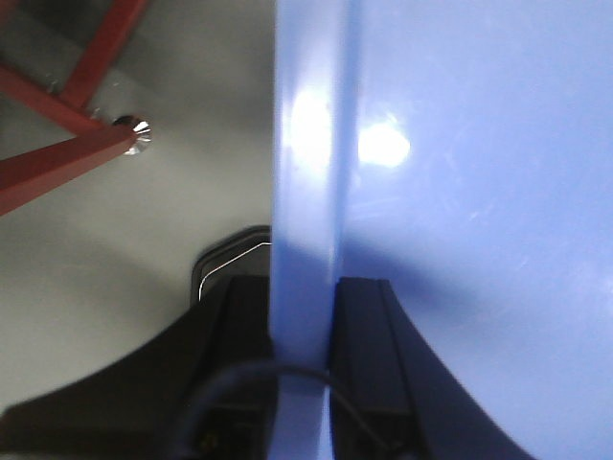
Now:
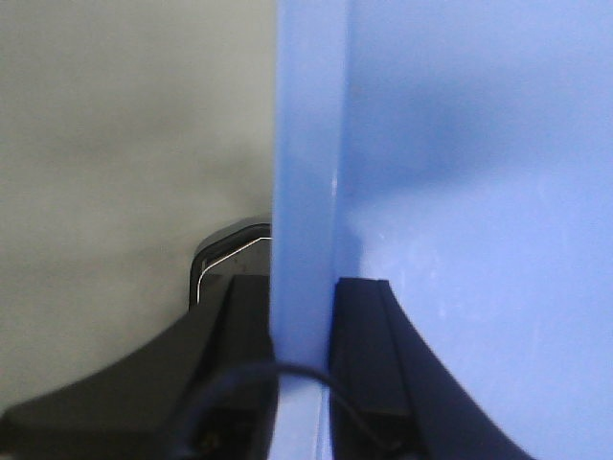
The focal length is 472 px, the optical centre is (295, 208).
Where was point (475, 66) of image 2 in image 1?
[512, 49]
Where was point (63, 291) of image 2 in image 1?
[63, 296]
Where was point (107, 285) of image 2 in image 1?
[108, 290]
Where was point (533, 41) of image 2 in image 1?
[576, 22]
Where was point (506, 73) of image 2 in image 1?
[546, 56]
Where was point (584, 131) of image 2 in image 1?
out of view
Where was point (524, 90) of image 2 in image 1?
[566, 76]
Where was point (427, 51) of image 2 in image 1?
[459, 32]
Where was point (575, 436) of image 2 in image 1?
out of view
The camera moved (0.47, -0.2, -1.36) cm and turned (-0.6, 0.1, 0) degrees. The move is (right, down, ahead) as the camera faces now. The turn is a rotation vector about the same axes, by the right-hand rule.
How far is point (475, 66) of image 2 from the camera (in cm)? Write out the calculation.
Same point in image 1: (512, 49)
Lens distortion: small
Without the rotation = (512, 49) rotated by (0.6, -0.1, 0) degrees = (512, 44)
Parallax in x = 512 - 475 = 37 px
Pixels from centre = 512 - 295 = 217 px
Depth = (focal length × move right - pixels from centre × move ahead) / parallax = (472 × 0.47 - 217 × (-1.36)) / 37 = (221.84 - (-295.12)) / 37 = 516.96 / 37 = 14.0 cm
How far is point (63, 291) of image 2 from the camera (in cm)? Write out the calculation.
Same point in image 1: (63, 296)
Lens distortion: small
Without the rotation = (63, 296) rotated by (0.6, -0.1, 0) degrees = (62, 291)
Parallax in x = 62 - 63 = -1 px, too small to triangulate
Depth by eye ≈ 95.0 cm
